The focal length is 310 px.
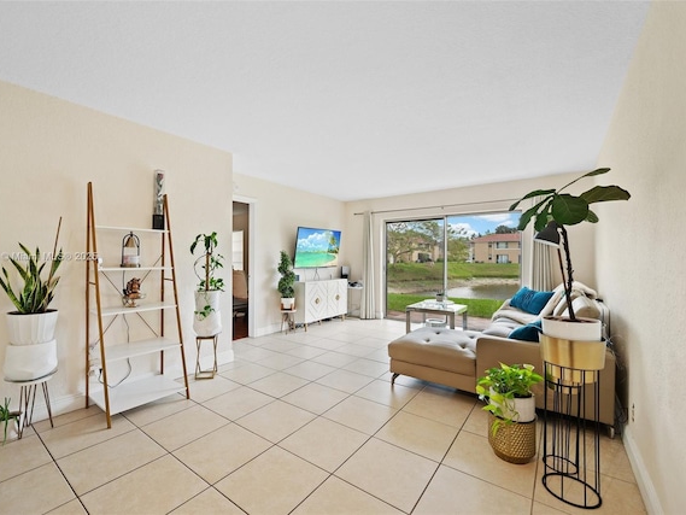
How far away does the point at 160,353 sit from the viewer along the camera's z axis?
2.90m

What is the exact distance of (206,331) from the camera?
3010 millimetres

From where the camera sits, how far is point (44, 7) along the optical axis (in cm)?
148

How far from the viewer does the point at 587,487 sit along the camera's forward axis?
5.55ft

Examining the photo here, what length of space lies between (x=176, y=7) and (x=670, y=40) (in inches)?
87.4

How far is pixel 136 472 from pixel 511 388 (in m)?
2.26

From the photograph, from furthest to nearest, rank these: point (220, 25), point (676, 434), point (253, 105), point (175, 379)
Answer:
point (175, 379)
point (253, 105)
point (220, 25)
point (676, 434)

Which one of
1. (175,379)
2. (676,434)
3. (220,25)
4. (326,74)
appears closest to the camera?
(676,434)

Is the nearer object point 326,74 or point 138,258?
point 326,74

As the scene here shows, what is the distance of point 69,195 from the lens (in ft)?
7.75

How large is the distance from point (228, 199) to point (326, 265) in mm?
2868

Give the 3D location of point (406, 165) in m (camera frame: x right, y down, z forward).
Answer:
(0.82, -1.20, 4.11)

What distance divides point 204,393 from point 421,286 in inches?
175

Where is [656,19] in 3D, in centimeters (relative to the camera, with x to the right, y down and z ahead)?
(147, -112, 154)

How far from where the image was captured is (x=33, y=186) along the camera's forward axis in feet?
7.20

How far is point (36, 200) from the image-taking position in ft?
7.26

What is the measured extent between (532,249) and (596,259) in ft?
2.73

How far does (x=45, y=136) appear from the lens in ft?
7.38

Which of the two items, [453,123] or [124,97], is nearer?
[124,97]

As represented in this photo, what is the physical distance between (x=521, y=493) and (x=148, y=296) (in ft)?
10.3

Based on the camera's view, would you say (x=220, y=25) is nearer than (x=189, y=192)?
Yes

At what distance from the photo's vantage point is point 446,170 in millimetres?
4325

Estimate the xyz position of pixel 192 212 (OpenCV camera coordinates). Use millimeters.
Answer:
(-1585, -467, 3176)
